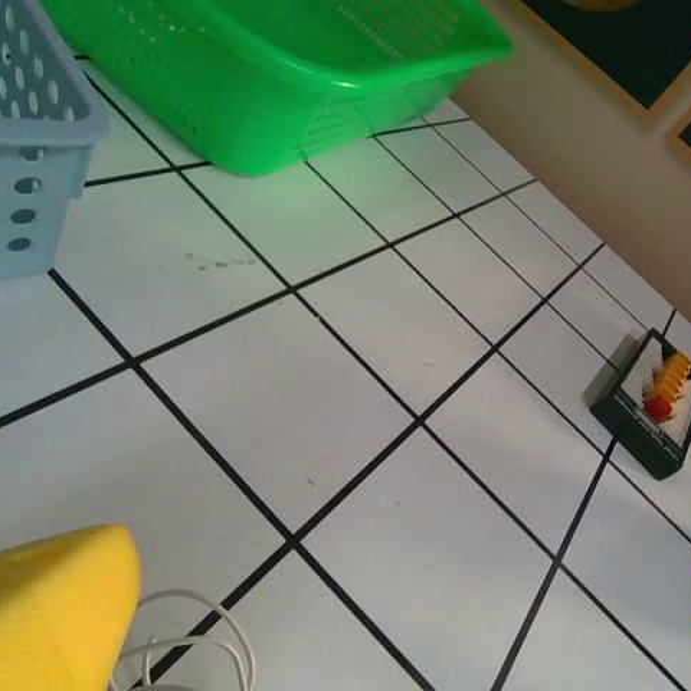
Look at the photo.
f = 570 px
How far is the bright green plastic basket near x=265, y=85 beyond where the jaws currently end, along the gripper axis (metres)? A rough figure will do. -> 0.24 m.
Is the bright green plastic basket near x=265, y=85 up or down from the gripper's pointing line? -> Up.
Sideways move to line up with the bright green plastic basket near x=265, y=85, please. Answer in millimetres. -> 74 mm left.
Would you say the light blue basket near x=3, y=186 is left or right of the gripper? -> Left.
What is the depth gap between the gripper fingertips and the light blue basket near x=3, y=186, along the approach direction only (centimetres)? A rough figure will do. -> 13 cm.
